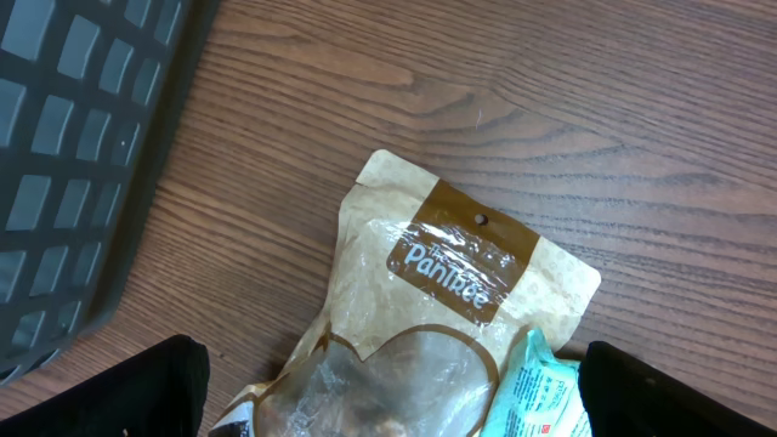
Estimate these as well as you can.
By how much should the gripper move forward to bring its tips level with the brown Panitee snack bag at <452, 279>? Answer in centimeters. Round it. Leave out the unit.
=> 12
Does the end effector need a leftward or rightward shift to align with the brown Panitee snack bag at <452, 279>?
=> right
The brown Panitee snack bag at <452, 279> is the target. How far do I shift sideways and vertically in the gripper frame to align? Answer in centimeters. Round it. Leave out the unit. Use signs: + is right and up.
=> 4, -6
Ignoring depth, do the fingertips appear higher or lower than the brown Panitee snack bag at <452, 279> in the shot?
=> lower
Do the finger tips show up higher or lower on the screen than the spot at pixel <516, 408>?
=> higher
